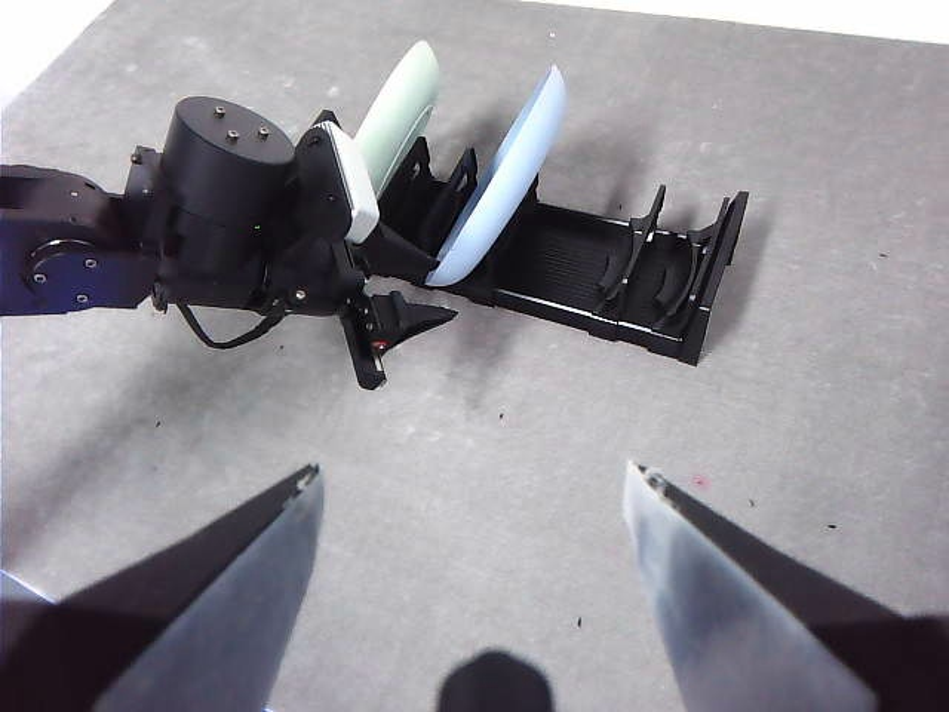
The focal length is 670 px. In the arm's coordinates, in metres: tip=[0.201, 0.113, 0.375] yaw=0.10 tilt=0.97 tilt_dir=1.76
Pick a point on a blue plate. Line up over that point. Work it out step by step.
Blue plate: at (512, 163)
Where the gripper would land: (551, 706)
Error right in the image ≈ -0.004 m
Error up in the image ≈ 0.300 m
Image right, in the arm's axes = (cos(yaw), sin(yaw)) = (cos(0.10), sin(0.10)) = (0.995, 0.100)
Image up, in the arm's axes = (-sin(yaw), cos(yaw)) = (-0.100, 0.995)
Move = error right × image right + error up × image up = -0.004 × (0.995, 0.100) + 0.300 × (-0.100, 0.995) = (-0.034, 0.298) m
Goal = tip + move = (0.201, 0.113) + (-0.034, 0.298) = (0.167, 0.411) m
Distance to move = √((-0.034)² + 0.298²) = 0.300 m
Already lined up (within 0.02 m)? 0.300 ≥ 0.02, so no
